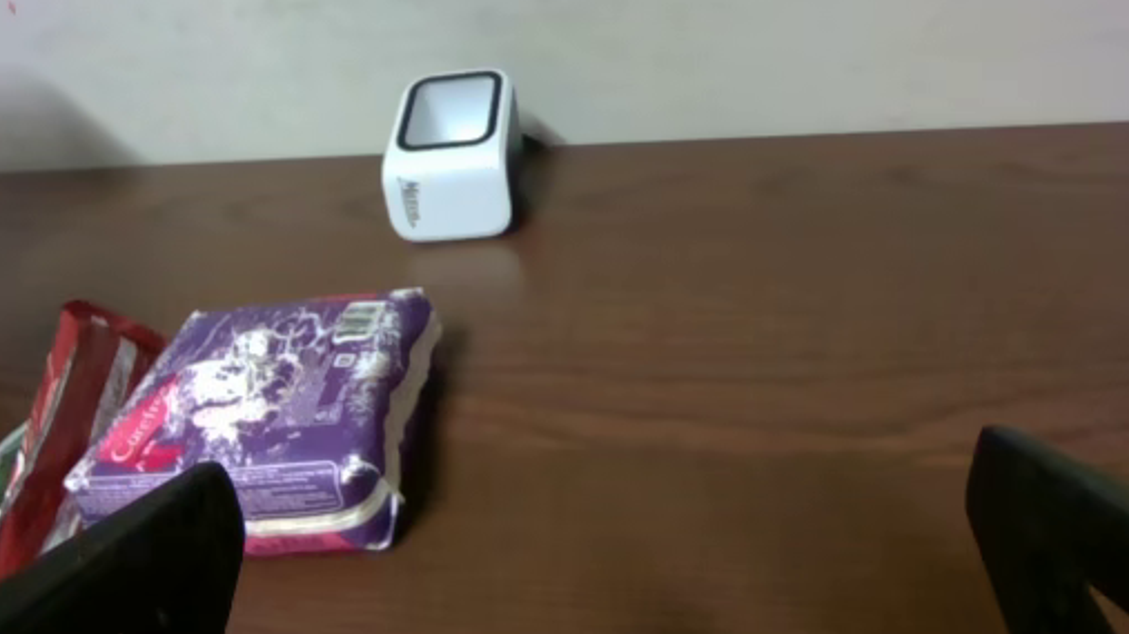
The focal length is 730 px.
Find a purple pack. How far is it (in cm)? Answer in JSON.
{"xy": [281, 385], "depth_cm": 30.3}
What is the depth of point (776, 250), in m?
0.451
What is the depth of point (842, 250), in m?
0.441
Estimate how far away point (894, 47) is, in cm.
54.4
